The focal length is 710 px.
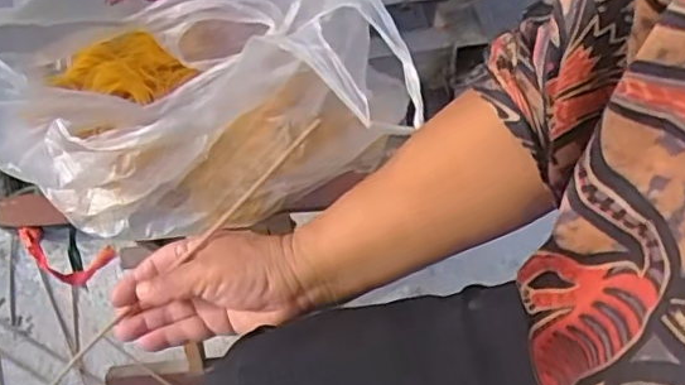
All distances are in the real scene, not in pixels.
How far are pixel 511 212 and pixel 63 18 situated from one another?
0.385 m

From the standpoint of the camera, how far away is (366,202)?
430mm

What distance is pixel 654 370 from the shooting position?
0.712ft

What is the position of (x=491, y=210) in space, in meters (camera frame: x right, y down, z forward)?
(0.082, 0.011, 0.410)

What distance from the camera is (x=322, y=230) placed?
43.7 cm

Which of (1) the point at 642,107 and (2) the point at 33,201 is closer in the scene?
(1) the point at 642,107

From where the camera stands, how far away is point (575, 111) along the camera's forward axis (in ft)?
1.018

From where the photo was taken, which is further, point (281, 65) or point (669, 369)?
point (281, 65)

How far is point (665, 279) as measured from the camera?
0.725ft

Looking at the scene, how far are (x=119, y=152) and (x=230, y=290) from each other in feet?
0.429

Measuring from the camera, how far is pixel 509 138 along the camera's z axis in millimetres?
386

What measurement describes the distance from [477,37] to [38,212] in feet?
1.706

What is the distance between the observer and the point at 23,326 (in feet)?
2.891

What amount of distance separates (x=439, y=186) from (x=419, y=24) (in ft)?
1.723

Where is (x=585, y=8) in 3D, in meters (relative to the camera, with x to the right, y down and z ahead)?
(0.088, -0.067, 0.281)

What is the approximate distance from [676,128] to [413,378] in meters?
0.182

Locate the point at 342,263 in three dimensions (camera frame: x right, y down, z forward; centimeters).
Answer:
(-0.1, 4.4, 43.6)

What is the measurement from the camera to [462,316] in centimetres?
39.4

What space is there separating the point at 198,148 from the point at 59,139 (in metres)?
0.097

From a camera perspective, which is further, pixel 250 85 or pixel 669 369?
pixel 250 85

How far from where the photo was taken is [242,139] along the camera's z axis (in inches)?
22.03
